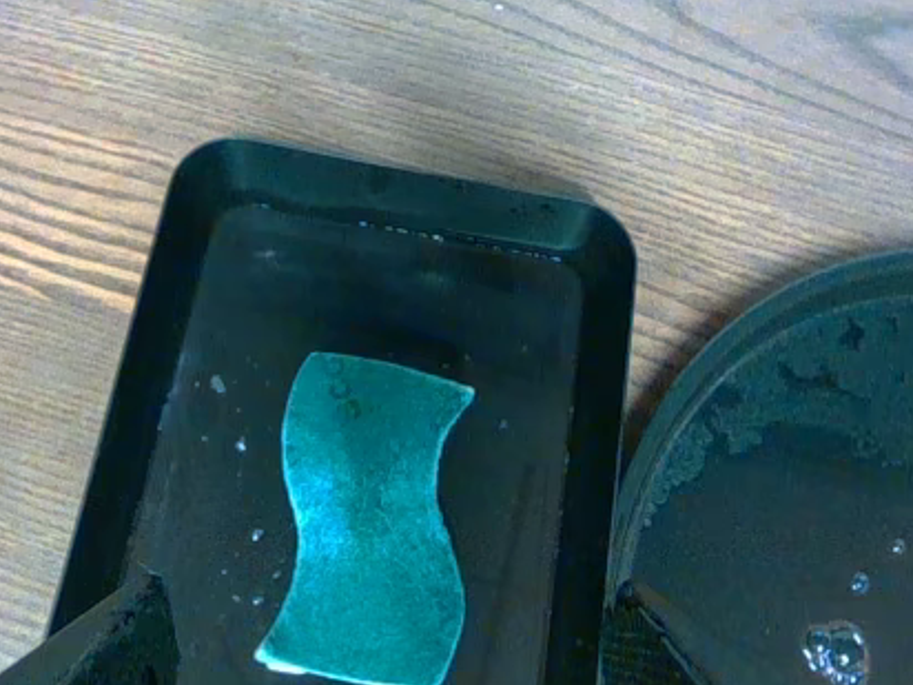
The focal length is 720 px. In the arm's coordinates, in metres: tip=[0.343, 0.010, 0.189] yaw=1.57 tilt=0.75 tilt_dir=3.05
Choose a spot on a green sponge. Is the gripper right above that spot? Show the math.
Green sponge: pixel (368, 626)
Where the gripper would land: (350, 590)
Offset right in the picture ≈ 0.007 m
Offset up in the picture ≈ -0.011 m
Picture right, in the arm's axes = (cos(yaw), sin(yaw)) = (cos(1.57), sin(1.57)) = (0.001, 1.000)
Picture up, in the arm's axes = (-sin(yaw), cos(yaw)) = (-1.000, 0.001)
Move = offset right × picture right + offset up × picture up = 0.007 × (0.001, 1.000) + (-0.011) × (-1.000, 0.001) = (0.011, 0.007) m
Target = tip + move = (0.343, 0.010) + (0.011, 0.007) = (0.354, 0.017) m
Distance to move = √(0.011² + 0.007²) = 0.013 m
Lined up (within 0.02 m)? 0.013 < 0.02, so yes
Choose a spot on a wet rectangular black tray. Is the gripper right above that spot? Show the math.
Wet rectangular black tray: pixel (446, 275)
Where the gripper would land: (350, 590)
Offset right in the picture ≈ 0.040 m
Offset up in the picture ≈ 0.133 m
Picture right, in the arm's axes = (cos(yaw), sin(yaw)) = (cos(1.57), sin(1.57)) = (0.001, 1.000)
Picture up, in the arm's axes = (-sin(yaw), cos(yaw)) = (-1.000, 0.001)
Move = offset right × picture right + offset up × picture up = 0.040 × (0.001, 1.000) + 0.133 × (-1.000, 0.001) = (-0.133, 0.040) m
Target = tip + move = (0.343, 0.010) + (-0.133, 0.040) = (0.210, 0.050) m
Distance to move = √((-0.133)² + 0.040²) = 0.139 m
Lined up (within 0.02 m)? 0.139 ≥ 0.02, so no
